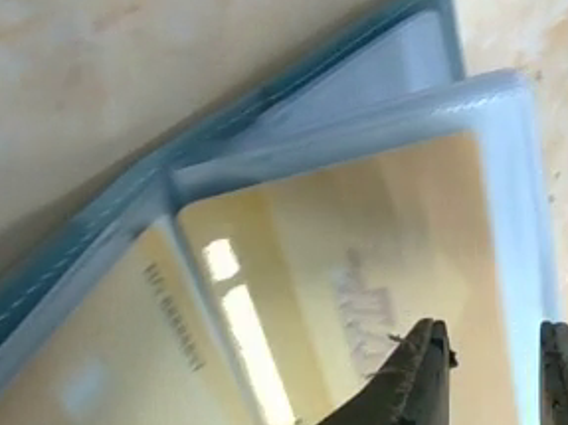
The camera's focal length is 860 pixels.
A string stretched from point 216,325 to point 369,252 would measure 0.033 m.
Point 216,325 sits 0.171 m from the camera.
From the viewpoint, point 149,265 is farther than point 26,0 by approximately 0.021 m.
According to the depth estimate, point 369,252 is 0.162 m from the camera.
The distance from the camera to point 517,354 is 0.174 m.
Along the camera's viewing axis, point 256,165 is 0.153 m out.
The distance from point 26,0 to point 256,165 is 0.042 m.
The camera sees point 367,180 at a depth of 0.154 m.
